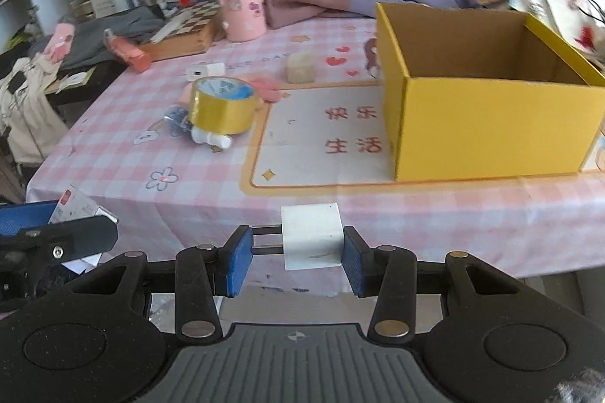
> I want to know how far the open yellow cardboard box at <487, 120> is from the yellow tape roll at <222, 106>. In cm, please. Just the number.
26.5
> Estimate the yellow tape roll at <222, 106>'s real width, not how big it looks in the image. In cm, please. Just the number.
7.6
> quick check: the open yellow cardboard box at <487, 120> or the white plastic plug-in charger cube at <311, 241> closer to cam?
white plastic plug-in charger cube
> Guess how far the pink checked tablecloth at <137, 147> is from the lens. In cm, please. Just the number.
40.6
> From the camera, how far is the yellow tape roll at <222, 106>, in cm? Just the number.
35.0
